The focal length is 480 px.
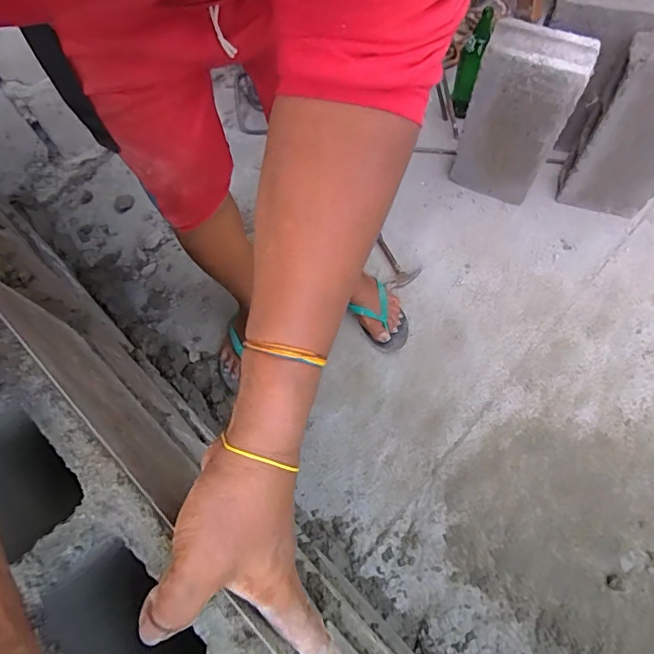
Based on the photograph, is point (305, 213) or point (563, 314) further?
point (563, 314)

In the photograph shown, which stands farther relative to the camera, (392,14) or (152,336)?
(152,336)

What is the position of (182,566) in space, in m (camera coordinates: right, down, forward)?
(-0.072, 0.121, 0.247)

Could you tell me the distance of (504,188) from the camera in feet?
3.764

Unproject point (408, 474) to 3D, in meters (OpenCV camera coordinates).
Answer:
(0.166, 0.299, 0.967)

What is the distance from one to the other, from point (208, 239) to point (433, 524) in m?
0.683

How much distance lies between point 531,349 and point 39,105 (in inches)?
47.84

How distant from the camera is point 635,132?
98.8 centimetres

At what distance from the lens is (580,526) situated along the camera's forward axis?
906 millimetres

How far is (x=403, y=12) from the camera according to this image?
0.217 m

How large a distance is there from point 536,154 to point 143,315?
95.9cm

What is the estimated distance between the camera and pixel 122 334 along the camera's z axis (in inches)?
39.07

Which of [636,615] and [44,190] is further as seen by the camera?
[44,190]

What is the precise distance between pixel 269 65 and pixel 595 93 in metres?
0.890

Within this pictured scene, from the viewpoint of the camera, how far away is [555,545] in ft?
2.945

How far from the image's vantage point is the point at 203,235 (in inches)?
32.60

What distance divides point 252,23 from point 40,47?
0.217 meters

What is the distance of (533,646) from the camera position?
0.845 metres

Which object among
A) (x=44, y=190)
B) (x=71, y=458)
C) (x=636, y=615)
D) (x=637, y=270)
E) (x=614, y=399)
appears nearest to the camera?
(x=71, y=458)

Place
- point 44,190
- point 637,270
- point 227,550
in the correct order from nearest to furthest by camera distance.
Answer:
point 227,550 → point 637,270 → point 44,190

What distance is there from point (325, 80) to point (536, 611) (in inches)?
38.44

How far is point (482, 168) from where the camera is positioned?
1120 millimetres

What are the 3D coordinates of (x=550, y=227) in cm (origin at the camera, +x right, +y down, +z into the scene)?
(56.8, -25.3, 117.1)
